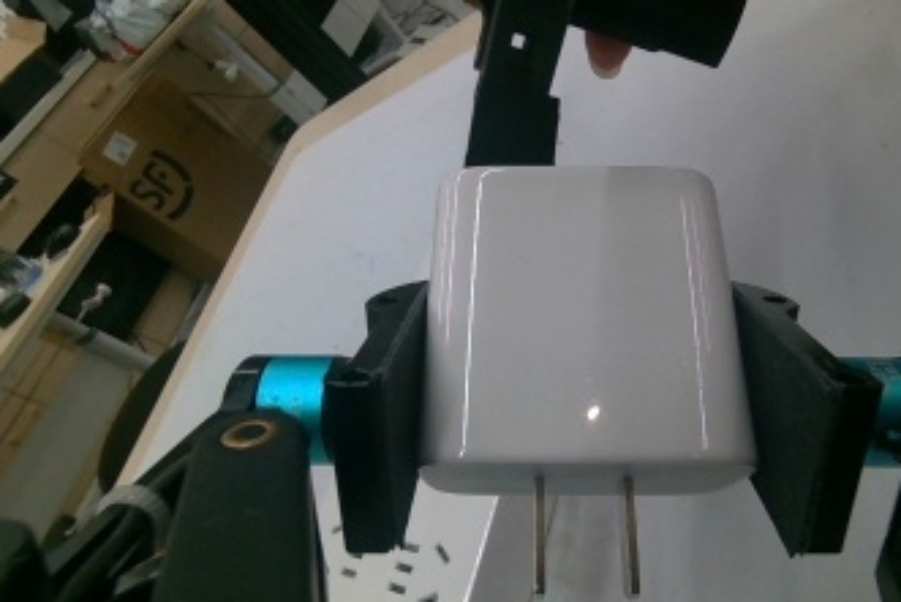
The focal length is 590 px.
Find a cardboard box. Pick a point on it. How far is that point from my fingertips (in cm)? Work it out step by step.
Where the fingertips would meet: pixel (573, 360), depth: about 11.4 cm
Cardboard box: pixel (183, 175), depth: about 226.3 cm
Forward = object depth - fingertip depth = 226.3 - 11.4 = 214.9 cm
Right of the fingertips: about -131.8 cm
Down from the fingertips: about -57.0 cm
Total distance = sqrt(forward^2 + right^2 + down^2) = sqrt(214.9^2 + (-131.8)^2 + (-57.0)^2) = 258.5 cm
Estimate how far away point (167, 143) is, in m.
2.220
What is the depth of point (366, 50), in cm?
253.9
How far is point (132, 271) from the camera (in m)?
2.327
